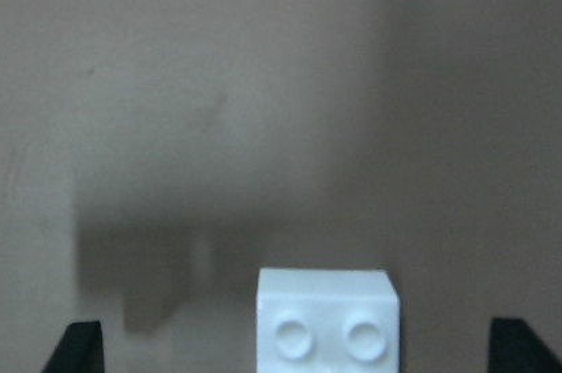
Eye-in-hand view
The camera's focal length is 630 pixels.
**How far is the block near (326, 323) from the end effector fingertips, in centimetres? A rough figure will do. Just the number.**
2

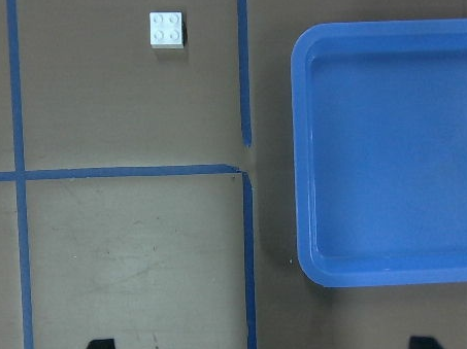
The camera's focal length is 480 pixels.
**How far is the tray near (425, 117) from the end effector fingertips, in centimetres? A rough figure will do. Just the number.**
41

